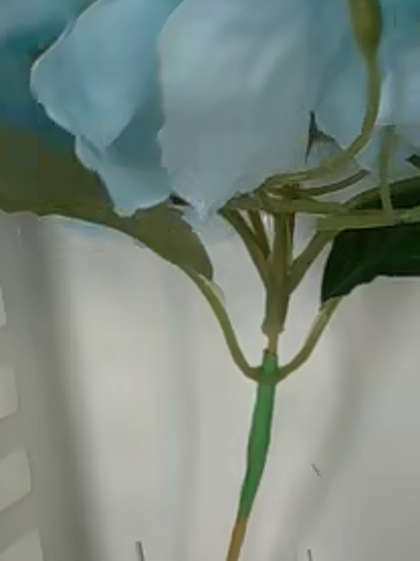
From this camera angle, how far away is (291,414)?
0.739ft

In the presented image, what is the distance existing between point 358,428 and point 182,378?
2.03 inches

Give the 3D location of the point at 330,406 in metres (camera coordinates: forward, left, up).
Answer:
(0.221, -0.032, -0.034)

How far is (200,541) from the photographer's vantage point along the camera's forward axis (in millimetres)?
241

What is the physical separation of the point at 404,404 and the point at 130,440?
0.083m

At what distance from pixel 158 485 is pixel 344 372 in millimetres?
69

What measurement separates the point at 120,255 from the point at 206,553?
0.094 m

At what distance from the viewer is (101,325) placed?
242mm

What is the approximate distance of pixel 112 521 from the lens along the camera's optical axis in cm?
25.1

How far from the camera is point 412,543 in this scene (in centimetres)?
21.9

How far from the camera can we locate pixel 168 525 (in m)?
0.244

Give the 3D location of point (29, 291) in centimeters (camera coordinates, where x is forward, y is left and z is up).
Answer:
(24.0, 5.6, -0.3)

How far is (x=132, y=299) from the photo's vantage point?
9.31 inches

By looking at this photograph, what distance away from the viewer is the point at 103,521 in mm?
252

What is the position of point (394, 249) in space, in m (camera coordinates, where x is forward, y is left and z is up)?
(0.196, -0.044, 0.008)

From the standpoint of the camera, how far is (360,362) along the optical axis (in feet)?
0.709

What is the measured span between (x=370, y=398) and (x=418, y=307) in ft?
0.092

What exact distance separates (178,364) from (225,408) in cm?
1.9
